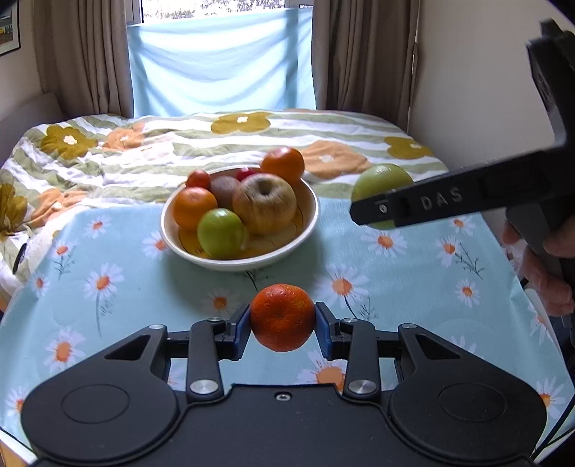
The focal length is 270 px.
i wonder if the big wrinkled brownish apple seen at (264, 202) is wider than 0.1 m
Nope.
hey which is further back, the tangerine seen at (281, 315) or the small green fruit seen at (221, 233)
small green fruit
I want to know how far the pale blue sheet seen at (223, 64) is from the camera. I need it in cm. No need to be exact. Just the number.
125
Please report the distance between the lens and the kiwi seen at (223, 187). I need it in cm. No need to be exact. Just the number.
34
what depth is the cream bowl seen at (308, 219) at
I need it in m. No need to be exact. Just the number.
0.33
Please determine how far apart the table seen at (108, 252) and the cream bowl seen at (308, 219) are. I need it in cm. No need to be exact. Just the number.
28
